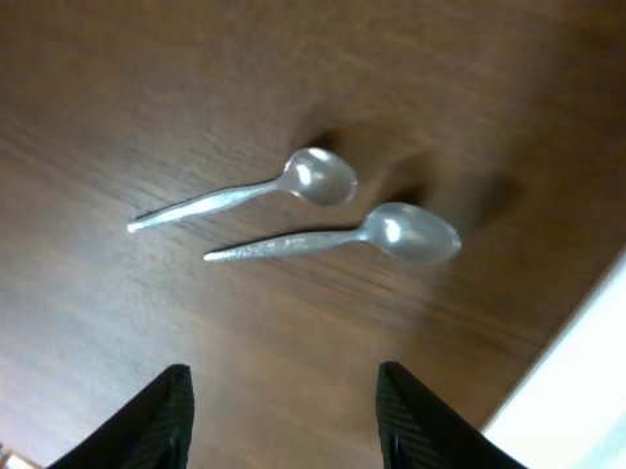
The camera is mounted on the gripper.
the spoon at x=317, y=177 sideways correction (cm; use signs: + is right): 1.3
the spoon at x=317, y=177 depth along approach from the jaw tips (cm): 10.9
